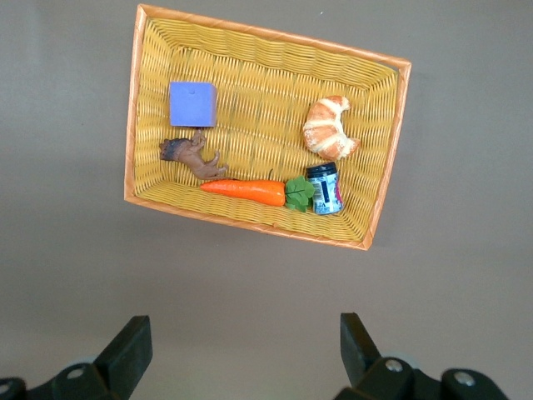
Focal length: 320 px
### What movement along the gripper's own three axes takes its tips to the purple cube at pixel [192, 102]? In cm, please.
9.5 to the left / 16.5 up / 32.1 forward

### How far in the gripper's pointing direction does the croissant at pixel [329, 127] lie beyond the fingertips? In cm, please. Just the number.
33.6

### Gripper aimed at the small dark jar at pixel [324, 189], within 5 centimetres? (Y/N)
N

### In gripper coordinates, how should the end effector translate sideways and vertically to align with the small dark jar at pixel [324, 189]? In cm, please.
10.1 to the right / 3.9 up

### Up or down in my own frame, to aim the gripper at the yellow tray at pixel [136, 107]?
up

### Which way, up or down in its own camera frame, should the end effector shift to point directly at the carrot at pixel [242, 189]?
up

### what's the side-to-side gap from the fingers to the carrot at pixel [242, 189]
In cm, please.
2.7 to the left

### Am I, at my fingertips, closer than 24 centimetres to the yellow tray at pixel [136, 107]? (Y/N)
N

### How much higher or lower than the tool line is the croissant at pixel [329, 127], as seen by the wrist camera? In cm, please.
13.3 up

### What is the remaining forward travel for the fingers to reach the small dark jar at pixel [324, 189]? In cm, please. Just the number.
34.2

